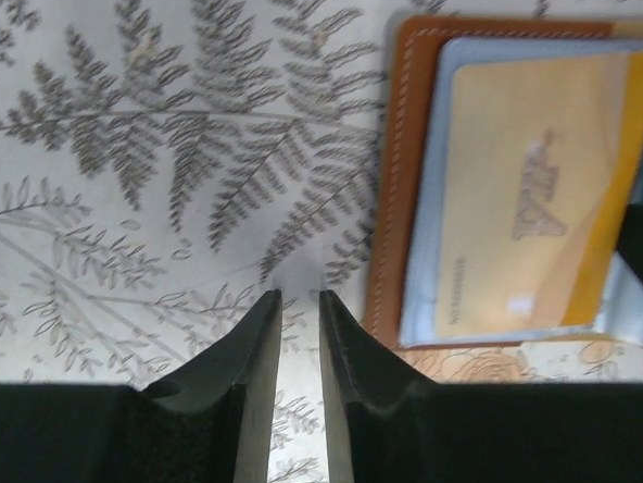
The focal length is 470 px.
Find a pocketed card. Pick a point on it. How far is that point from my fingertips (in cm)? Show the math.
Where the fingertips would meet: at (301, 300), depth ≈ 14.9 cm
Pocketed card: at (540, 193), depth ≈ 13.2 cm
Forward = object depth - fingertip depth = 13.2 - 14.9 = -1.7 cm
Right of the fingertips ≈ 6.8 cm
Down from the fingertips ≈ -3.2 cm
Straight-line distance = √(forward² + right² + down²) = √((-1.7)² + 6.8² + (-3.2)²) = 7.7 cm
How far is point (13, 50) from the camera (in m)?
0.113
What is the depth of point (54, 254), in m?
0.137
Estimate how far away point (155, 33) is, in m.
0.114
